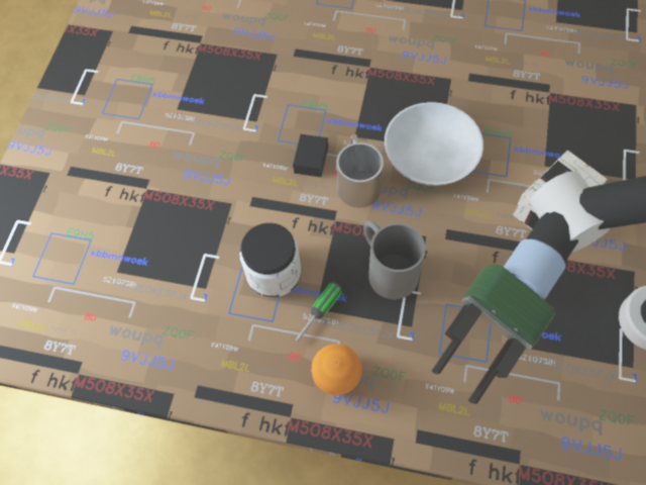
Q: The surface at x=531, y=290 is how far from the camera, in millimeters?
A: 828
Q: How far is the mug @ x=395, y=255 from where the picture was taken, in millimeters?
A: 1103
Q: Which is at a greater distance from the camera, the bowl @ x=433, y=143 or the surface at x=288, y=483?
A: surface at x=288, y=483
